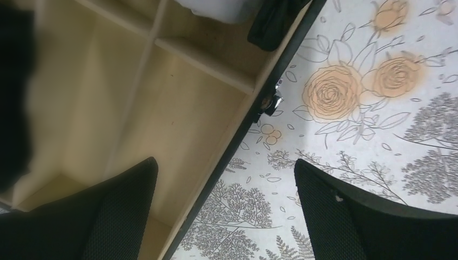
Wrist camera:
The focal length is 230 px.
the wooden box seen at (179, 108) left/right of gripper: left
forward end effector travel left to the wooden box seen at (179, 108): 4.7 cm
